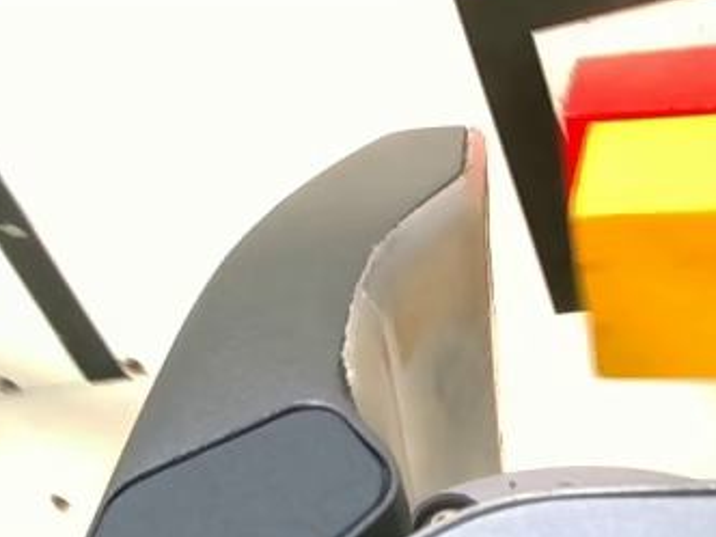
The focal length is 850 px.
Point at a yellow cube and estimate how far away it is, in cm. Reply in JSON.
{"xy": [686, 208], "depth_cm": 14.9}
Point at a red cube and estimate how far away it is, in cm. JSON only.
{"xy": [678, 83], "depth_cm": 19.8}
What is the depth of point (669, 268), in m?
0.155
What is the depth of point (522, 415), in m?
0.288
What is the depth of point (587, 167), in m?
0.167
